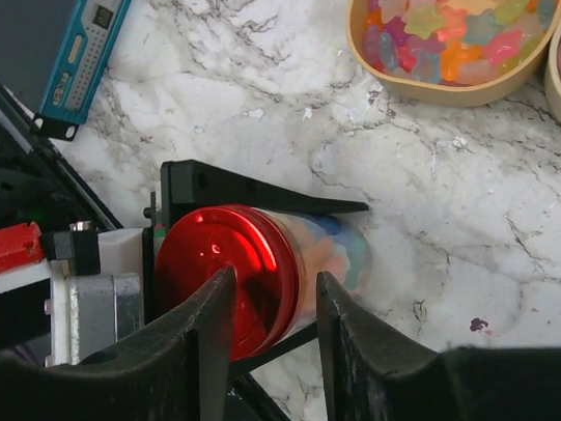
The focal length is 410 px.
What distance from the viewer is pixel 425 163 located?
0.801 feet

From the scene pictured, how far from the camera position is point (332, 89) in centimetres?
27.4

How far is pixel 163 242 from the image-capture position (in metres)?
0.176

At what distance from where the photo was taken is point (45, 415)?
1.59 inches

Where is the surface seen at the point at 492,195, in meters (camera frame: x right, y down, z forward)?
(0.119, -0.008, 0.226)

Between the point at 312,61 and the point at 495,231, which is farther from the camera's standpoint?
the point at 312,61

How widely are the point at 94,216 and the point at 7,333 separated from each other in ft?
0.695

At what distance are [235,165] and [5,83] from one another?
0.804ft

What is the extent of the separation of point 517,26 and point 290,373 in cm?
25.1

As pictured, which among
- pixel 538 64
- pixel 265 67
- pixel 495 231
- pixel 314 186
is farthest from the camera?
pixel 265 67

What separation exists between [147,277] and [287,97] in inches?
6.48

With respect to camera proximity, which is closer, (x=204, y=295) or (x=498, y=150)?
(x=204, y=295)

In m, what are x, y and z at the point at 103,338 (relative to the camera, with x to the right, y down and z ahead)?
(-0.062, 0.044, 0.140)

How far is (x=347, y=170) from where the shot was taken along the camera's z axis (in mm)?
267

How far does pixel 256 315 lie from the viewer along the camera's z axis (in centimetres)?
15.4

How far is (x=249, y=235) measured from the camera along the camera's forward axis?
0.155 meters

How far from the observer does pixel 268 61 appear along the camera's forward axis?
0.981 ft

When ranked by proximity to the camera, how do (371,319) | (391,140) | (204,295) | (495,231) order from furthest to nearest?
(391,140)
(495,231)
(204,295)
(371,319)

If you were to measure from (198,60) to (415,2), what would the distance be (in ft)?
0.566

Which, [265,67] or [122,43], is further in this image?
[122,43]

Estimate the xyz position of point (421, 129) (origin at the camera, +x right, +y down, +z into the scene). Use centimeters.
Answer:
(8.5, -4.9, 24.6)

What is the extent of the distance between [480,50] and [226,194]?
0.155m

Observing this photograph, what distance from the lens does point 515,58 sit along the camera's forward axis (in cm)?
20.4
